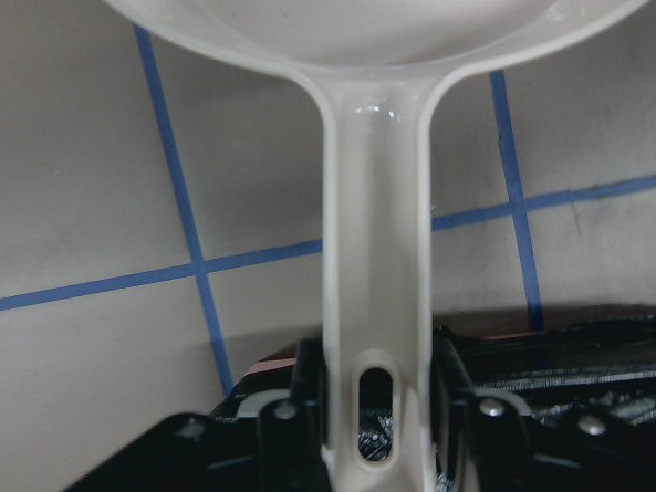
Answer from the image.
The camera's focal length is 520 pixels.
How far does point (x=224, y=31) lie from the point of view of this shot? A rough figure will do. 20 cm or so.
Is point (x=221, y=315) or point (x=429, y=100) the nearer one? It's point (x=429, y=100).
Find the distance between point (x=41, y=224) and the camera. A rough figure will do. Roughly 40 cm.
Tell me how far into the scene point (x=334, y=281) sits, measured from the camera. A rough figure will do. 14 cm, roughly.
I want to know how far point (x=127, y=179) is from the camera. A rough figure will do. It's about 39 cm away.
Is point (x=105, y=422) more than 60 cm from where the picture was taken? no
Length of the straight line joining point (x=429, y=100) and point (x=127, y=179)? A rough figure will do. Somewhere around 30 cm.
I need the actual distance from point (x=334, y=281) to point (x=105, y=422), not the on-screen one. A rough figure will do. roughly 36 cm
